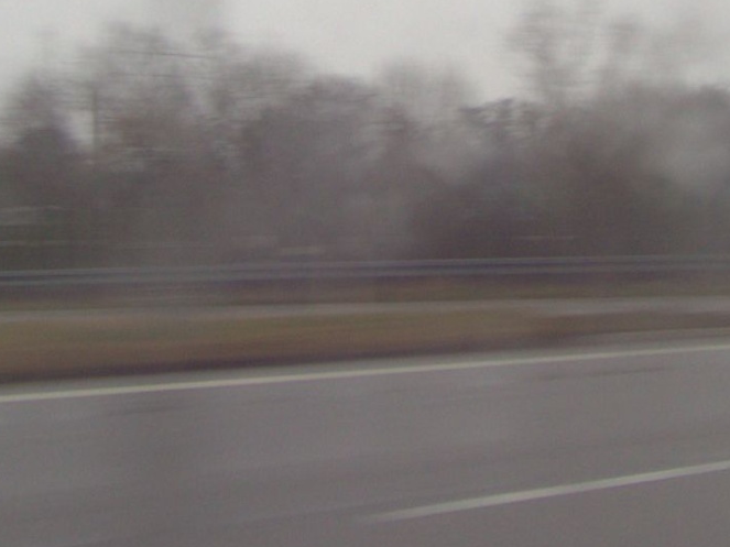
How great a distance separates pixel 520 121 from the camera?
42.0 metres

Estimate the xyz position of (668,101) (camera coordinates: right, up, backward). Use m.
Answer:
(11.02, 6.02, -39.08)

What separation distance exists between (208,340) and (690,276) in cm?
1419

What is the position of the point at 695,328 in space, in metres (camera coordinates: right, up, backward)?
(3.92, -0.62, -12.96)

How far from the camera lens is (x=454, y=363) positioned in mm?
10353

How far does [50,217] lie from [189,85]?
13418 mm

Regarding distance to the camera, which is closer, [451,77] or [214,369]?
[214,369]

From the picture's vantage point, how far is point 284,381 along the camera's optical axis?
9.50 metres

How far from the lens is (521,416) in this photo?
7.82 meters

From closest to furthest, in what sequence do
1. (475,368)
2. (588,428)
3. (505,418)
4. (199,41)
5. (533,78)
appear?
(588,428), (505,418), (475,368), (199,41), (533,78)

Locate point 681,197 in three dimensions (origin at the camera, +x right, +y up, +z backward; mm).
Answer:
(7890, 1842, -26998)

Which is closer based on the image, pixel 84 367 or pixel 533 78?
pixel 84 367

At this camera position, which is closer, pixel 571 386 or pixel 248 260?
pixel 571 386

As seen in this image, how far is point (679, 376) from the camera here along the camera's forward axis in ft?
31.2

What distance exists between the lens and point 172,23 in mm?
13470

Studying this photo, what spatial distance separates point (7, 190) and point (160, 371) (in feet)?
62.6

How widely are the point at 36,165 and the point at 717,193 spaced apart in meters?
15.8

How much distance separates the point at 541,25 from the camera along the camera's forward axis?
38923mm

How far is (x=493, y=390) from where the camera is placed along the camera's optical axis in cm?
885

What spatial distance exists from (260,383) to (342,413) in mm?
1851

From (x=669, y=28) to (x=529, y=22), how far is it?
4.97 metres

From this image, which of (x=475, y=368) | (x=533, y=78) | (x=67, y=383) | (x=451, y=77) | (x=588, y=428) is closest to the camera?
(x=588, y=428)

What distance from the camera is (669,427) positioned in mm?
7389
